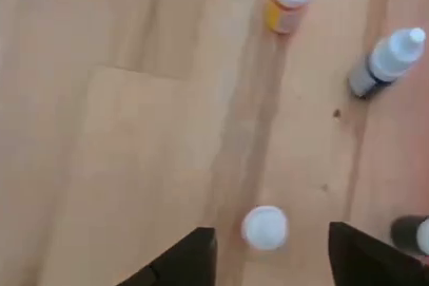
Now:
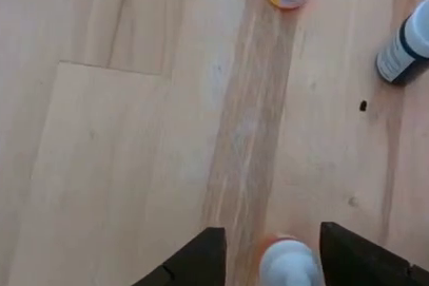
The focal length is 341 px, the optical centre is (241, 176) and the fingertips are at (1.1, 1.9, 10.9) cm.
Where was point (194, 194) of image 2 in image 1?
[203, 180]
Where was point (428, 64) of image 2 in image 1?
[385, 86]
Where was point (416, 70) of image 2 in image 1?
[377, 89]
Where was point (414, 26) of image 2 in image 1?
[375, 59]
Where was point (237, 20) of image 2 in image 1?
[242, 41]
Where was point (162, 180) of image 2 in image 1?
[177, 169]
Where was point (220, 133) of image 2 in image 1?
[225, 132]
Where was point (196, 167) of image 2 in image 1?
[205, 158]
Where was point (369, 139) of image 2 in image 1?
[340, 140]
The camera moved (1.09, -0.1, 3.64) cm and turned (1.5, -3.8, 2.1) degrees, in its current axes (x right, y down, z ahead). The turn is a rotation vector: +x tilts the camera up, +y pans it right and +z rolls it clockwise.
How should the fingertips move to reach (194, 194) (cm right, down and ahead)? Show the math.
Same point in image 1: (203, 180)
Lens distortion: small
With the camera's turn undone = (203, 180) rotated by (-1.5, 3.8, -2.1) degrees = (226, 190)
Shift in x = 226 - 194 = 32 px
Pixels from centre = 226 - 241 = -15 px
Depth = (focal length · move right - pixels from centre · move ahead) / shift = (341 · 1.09 - (-15) · 3.64) / 32 = (371.69 - (-54.6)) / 32 = 426.29 / 32 = 13.3 cm
Right of the camera = (x - centre x) · depth / focal length = (194 - 241) · 13.3 / 341 = -1.8 cm
Down from the camera = (y - centre y) · depth / focal length = (194 - 176) · 13.3 / 341 = 0.7 cm
From the fingertips = (right, down, depth) - fingertips = (-1.8, 0.7, 13.3) - (1.1, 1.9, 10.9) = (-2.9, -1.2, 2.4) cm
Between the fingers? no
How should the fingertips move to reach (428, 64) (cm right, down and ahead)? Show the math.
Same point in image 1: (385, 86)
Lens distortion: small
With the camera's turn undone = (385, 86) rotated by (-1.5, 3.8, -2.1) degrees = (408, 87)
Shift in y = 87 - 64 = 23 px
Pixels from centre = 87 - 176 = -89 px
Depth = (focal length · move down - pixels from centre · move ahead) / shift = (341 · (-0.1) - (-89) · 3.64) / 23 = (-34.1 - (-323.96)) / 23 = 289.86 / 23 = 12.6 cm
Right of the camera = (x - centre x) · depth / focal length = (428 - 241) · 12.6 / 341 = 6.9 cm
Down from the camera = (y - centre y) · depth / focal length = (64 - 176) · 12.6 / 341 = -4.1 cm
From the fingertips = (right, down, depth) - fingertips = (6.9, -4.1, 12.6) - (1.1, 1.9, 10.9) = (5.8, -6.0, 1.7) cm
Between the fingers? no
